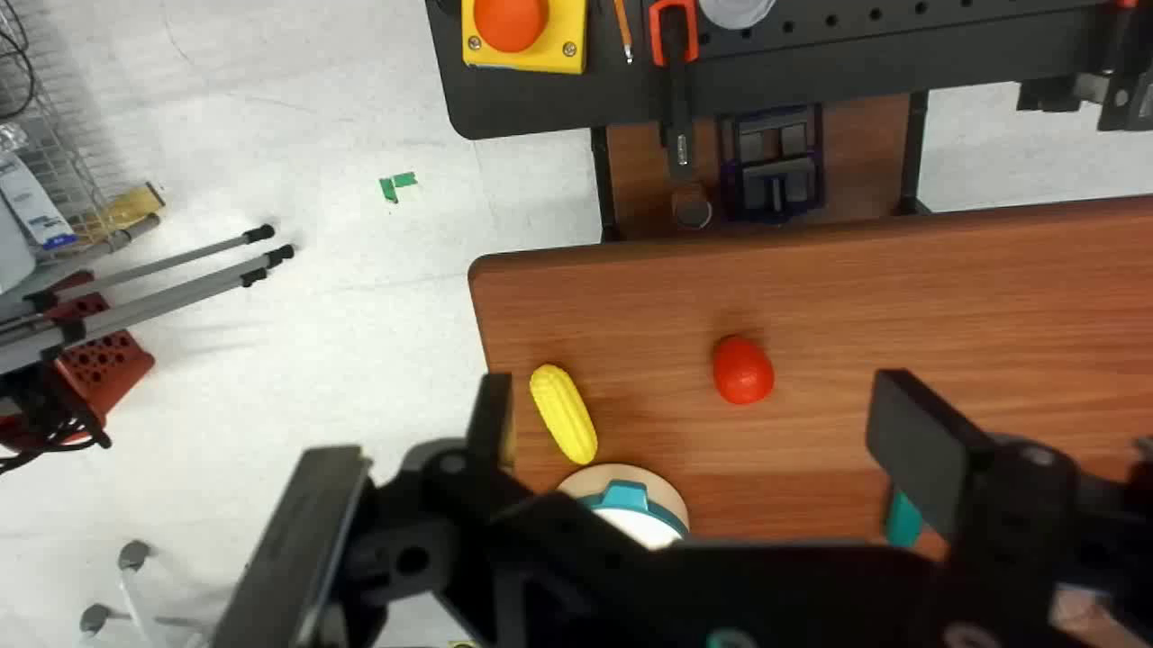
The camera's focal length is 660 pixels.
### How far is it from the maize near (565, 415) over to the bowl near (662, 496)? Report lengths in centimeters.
10.9 centimeters

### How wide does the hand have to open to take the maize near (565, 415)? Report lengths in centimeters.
3.4 centimeters

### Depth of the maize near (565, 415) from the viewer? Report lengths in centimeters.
48.8 centimeters

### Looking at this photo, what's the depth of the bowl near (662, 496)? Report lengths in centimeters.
52.3 centimeters

